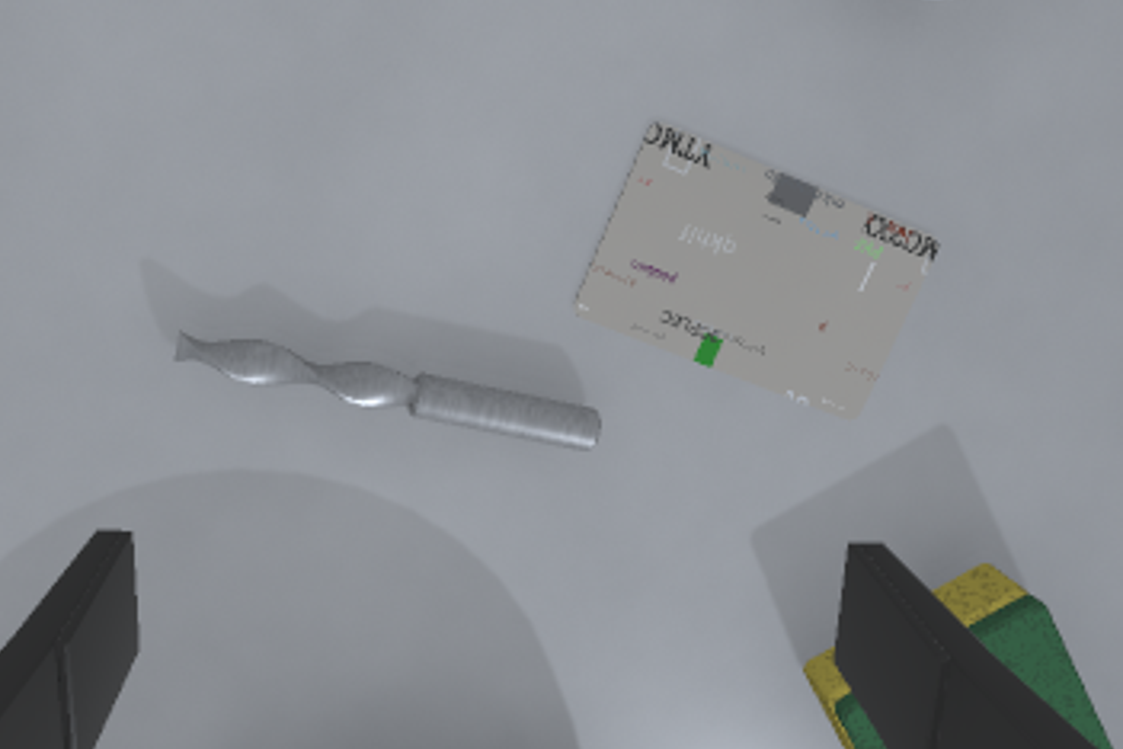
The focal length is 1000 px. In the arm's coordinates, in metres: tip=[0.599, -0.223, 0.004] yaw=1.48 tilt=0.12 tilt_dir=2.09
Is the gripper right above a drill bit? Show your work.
Drill bit: pixel (404, 392)
Going straight down, the gripper lands at: (429, 402)
Error right in the image ≈ -0.006 m
Error up in the image ≈ 0.002 m
Image right, in the arm's axes = (cos(yaw), sin(yaw)) = (cos(1.48), sin(1.48)) = (0.091, 0.996)
Image up, in the arm's axes = (-sin(yaw), cos(yaw)) = (-0.996, 0.091)
Move = error right × image right + error up × image up = -0.006 × (0.091, 0.996) + 0.002 × (-0.996, 0.091) = (-0.003, -0.006) m
Goal = tip + move = (0.599, -0.223) + (-0.003, -0.006) = (0.596, -0.229) m
Distance to move = √((-0.003)² + (-0.006)²) = 0.007 m
Lined up (within 0.02 m)? 0.007 < 0.02, so yes
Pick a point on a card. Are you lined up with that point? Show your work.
Card: pixel (753, 273)
Going straight down, the gripper lands at: (429, 402)
Error right in the image ≈ 0.086 m
Error up in the image ≈ 0.031 m
Image right, in the arm's axes = (cos(yaw), sin(yaw)) = (cos(1.48), sin(1.48)) = (0.091, 0.996)
Image up, in the arm's axes = (-sin(yaw), cos(yaw)) = (-0.996, 0.091)
Move = error right × image right + error up × image up = 0.086 × (0.091, 0.996) + 0.031 × (-0.996, 0.091) = (-0.023, 0.088) m
Goal = tip + move = (0.599, -0.223) + (-0.023, 0.088) = (0.576, -0.135) m
Distance to move = √((-0.023)² + 0.088²) = 0.091 m
Lined up (within 0.02 m)? 0.091 ≥ 0.02, so no
